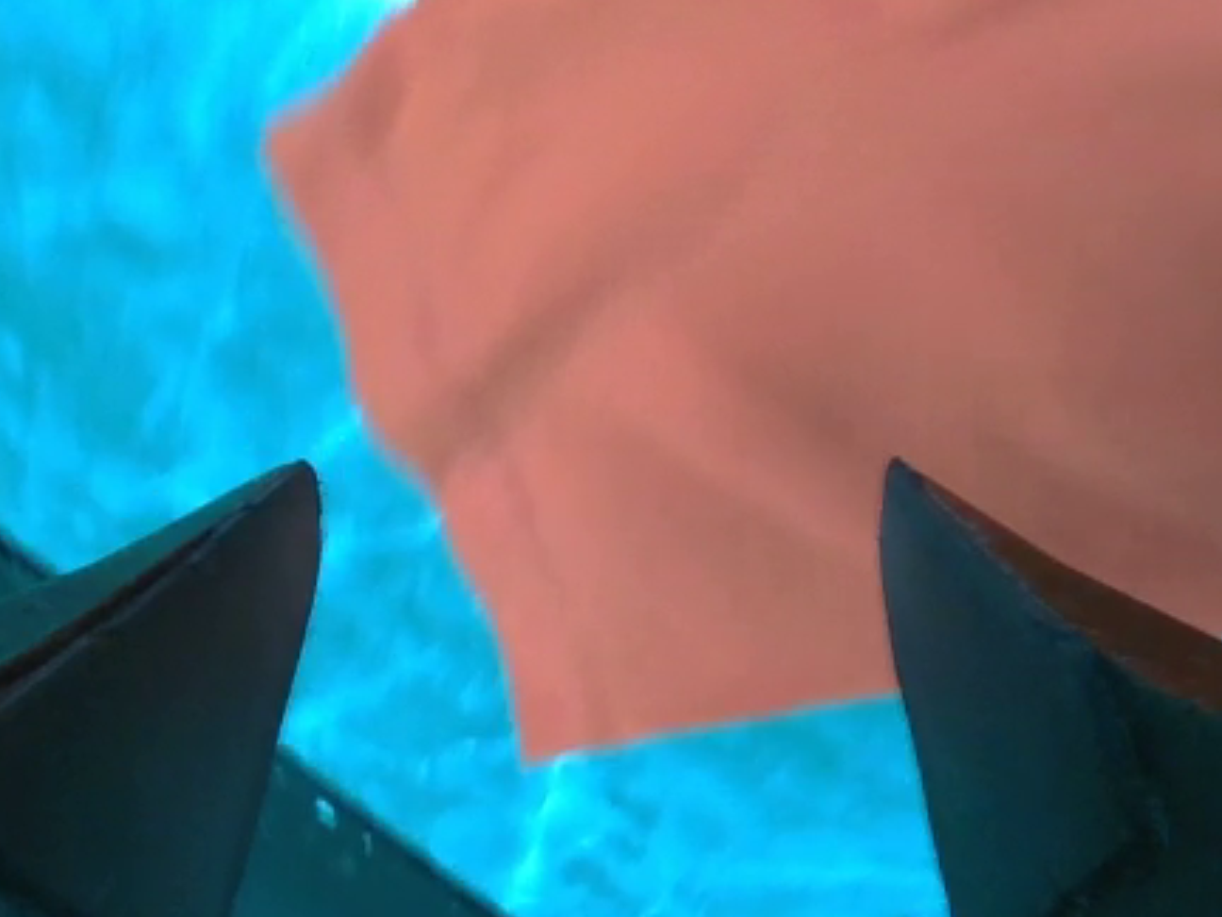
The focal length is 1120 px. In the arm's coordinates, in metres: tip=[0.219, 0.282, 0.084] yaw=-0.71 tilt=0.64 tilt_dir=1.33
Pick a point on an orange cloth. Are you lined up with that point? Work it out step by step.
Orange cloth: at (985, 77)
Spot straight below the gripper: (728, 341)
Offset right in the image ≈ 0.043 m
Offset up in the image ≈ 0.050 m
Image right, in the arm's axes = (cos(yaw), sin(yaw)) = (cos(-0.71), sin(-0.71)) = (0.758, -0.652)
Image up, in the arm's axes = (-sin(yaw), cos(yaw)) = (0.652, 0.758)
Move = offset right × image right + offset up × image up = 0.043 × (0.758, -0.652) + 0.050 × (0.652, 0.758) = (0.065, 0.010) m
New position = tip + move = (0.219, 0.282) + (0.065, 0.010) = (0.284, 0.292) m
Length of the move = √(0.065² + 0.010²) = 0.066 m
Lined up (within 0.02 m)? 0.066 ≥ 0.02, so no
